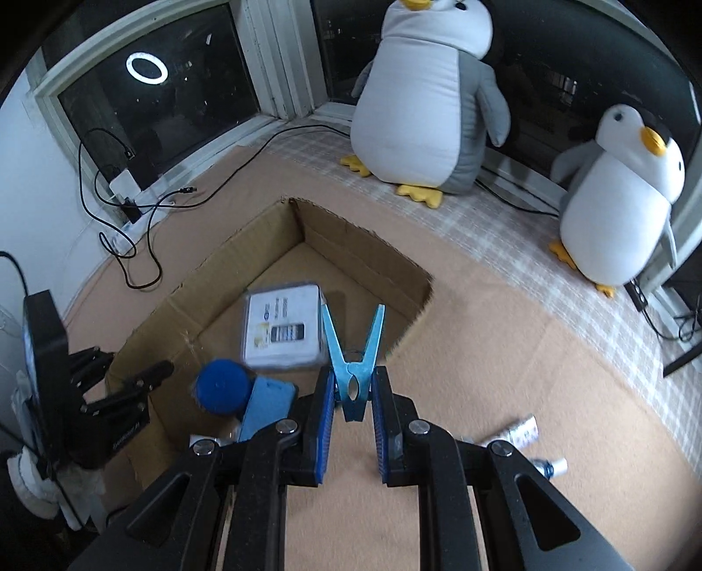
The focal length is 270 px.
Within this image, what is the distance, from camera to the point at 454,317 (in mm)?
231

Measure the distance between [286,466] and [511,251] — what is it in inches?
11.71

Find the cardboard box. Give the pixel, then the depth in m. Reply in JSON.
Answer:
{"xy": [359, 246], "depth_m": 0.220}

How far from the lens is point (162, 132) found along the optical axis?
1.136ft

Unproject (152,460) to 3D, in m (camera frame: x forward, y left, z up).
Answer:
(0.153, 0.170, -0.132)

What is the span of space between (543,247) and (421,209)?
0.159m

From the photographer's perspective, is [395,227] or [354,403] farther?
[395,227]

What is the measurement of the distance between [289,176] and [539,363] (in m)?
0.395

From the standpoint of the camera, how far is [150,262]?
320 mm

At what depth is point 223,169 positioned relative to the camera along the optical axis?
1.348 feet

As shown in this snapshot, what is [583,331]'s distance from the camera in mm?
206

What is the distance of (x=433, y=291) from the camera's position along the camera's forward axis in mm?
170

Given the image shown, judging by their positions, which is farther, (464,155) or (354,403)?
(464,155)

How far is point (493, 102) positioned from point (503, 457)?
1.009 ft

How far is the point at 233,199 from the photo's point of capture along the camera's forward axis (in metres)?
0.357

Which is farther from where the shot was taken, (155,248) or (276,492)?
(155,248)

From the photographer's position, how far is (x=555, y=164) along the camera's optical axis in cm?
20.4

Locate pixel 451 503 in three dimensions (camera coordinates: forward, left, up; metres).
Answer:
(0.047, -0.023, -0.046)

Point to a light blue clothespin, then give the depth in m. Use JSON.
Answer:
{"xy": [354, 370], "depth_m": 0.116}
